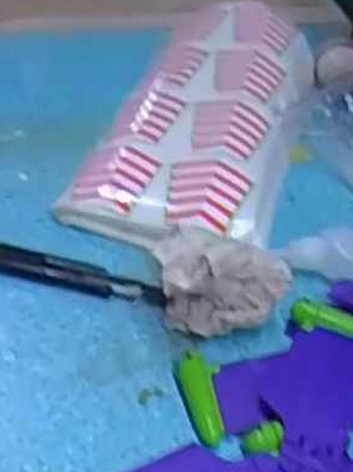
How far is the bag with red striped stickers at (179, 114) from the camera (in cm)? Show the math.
Edges: (221, 2), (148, 248)
Real span ≈ 14.8 cm
Apparent span = √((221 - 148)² + (248 - 2)²) = 257 px
Focal length ≈ 850 px
Depth = focal length · real span / apparent span = 850 · 14.8 / 257 = 48.9 cm
